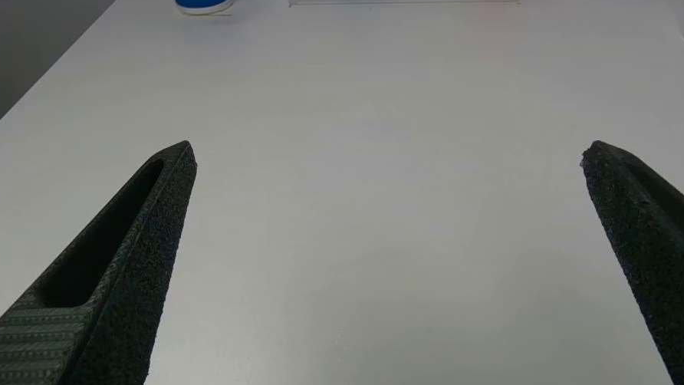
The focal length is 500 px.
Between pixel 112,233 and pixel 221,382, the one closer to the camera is pixel 112,233.
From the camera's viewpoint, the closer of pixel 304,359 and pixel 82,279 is pixel 82,279.
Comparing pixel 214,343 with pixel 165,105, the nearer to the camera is pixel 214,343.
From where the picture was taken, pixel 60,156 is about 13.4 inches away.
